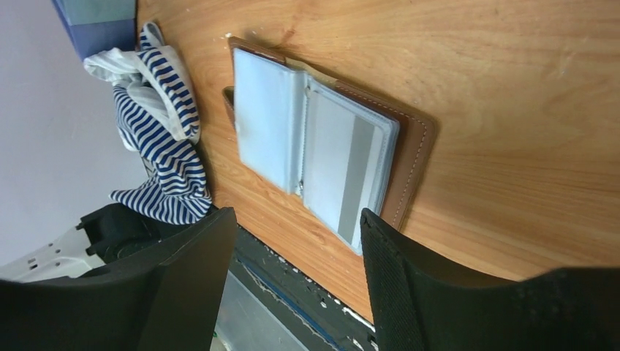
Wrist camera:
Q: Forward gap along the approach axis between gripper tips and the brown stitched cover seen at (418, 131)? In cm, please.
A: 2.5 cm.
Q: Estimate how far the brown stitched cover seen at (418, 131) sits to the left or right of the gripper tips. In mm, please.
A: Right by 56 mm.
